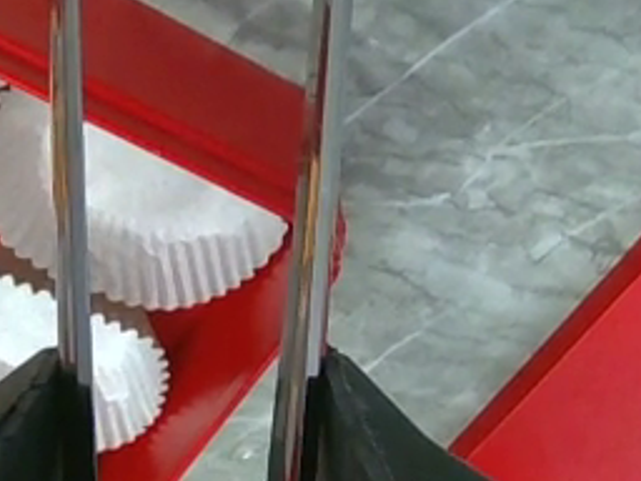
Depth-wise, which is further back, the point at (562, 459) or the point at (23, 339)?
The point at (562, 459)
Check whether the point at (48, 196) lies at a greater depth than the point at (569, 359). Reply YES or NO.
NO
So how far is the point at (23, 339) from the point at (384, 146)?
12.6 centimeters
Give me the range from the camera to the point at (274, 118).
24.0 centimeters
How far does the camera sit from the point at (166, 8)?
24.9 centimeters
What's the 3D distance the point at (48, 196) to the point at (569, 359)?
17.1 centimeters
